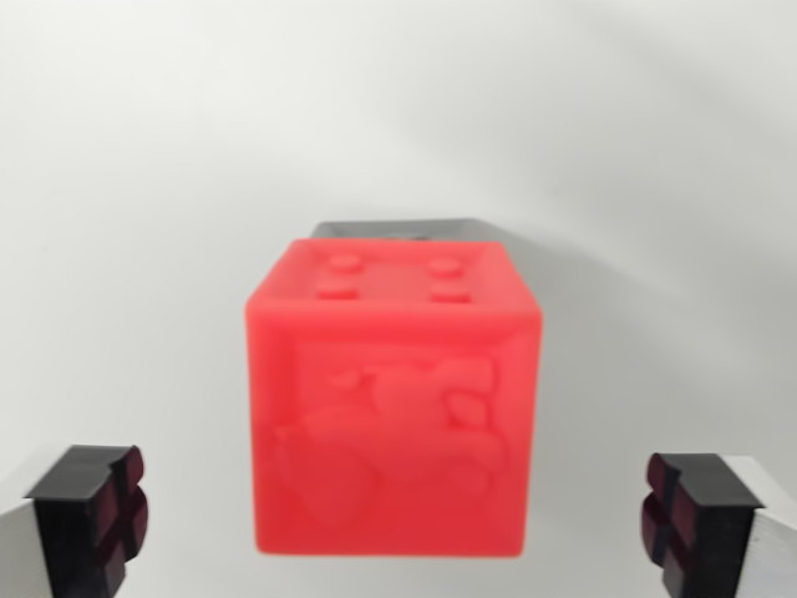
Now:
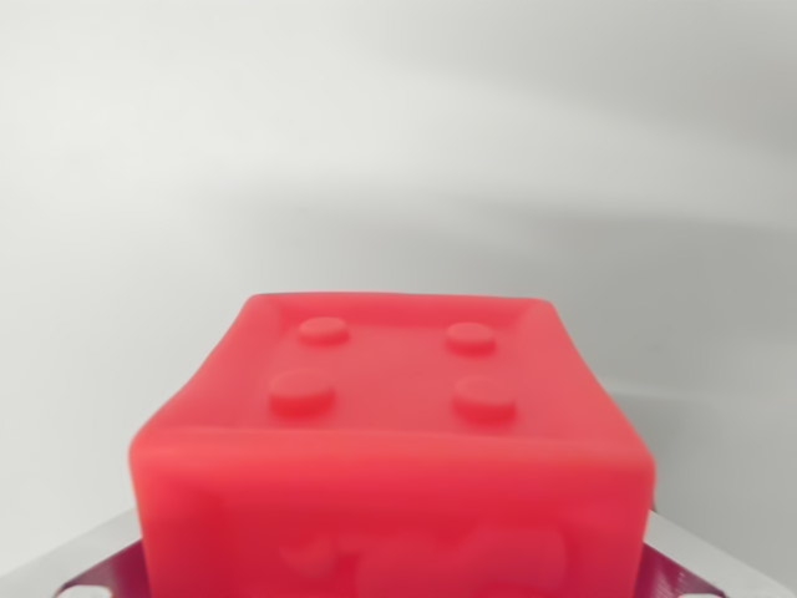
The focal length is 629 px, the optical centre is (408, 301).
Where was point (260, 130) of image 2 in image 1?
out of view
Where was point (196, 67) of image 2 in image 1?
out of view
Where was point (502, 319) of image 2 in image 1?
moved
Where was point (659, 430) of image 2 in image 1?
[531, 282]
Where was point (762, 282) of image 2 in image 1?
[676, 151]
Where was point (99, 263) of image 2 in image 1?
out of view
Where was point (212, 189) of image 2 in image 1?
out of view
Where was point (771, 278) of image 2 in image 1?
[686, 149]
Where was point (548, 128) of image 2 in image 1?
out of view
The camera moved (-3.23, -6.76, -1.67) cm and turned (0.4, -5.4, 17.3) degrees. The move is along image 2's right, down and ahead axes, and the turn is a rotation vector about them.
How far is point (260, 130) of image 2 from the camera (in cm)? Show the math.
Match in image 1: out of view, so can't triangulate
Depth ≈ 20.2 cm
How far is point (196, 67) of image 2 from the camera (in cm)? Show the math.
Match in image 1: out of view, so can't triangulate
Depth ≈ 19.6 cm
